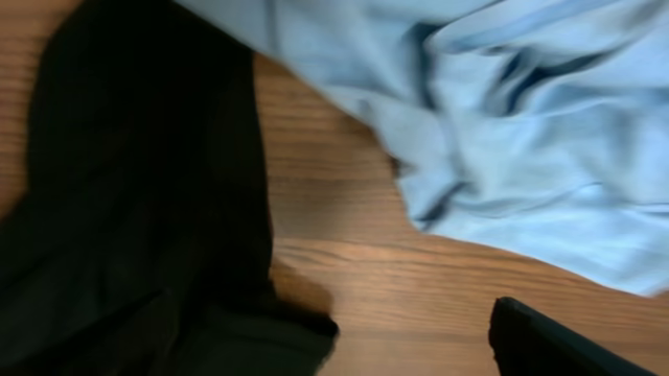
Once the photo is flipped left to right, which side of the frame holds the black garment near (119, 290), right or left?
Right
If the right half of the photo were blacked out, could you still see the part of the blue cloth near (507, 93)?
No
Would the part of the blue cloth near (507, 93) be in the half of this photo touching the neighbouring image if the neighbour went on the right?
Yes
